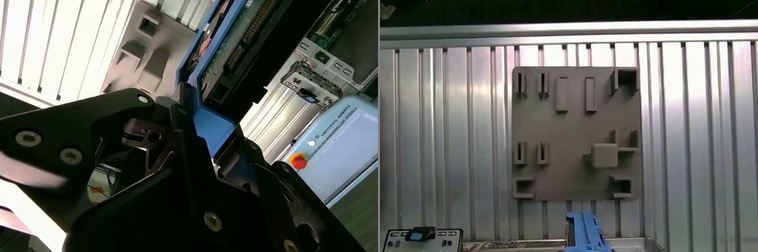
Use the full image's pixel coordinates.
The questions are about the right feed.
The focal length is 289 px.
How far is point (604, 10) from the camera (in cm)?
127.5
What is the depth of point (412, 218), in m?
0.47
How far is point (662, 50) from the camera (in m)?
0.48
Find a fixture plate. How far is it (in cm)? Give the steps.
Pixel: (577, 131)
Opposite edges: (576, 67), (576, 199)
Size in pixels = 199 − 67 = 132 px
Real size ≈ 21.4 cm
Depth = focal length × real size ÷ size in pixels = 289 × 21.4 ÷ 132 = 46.9 cm
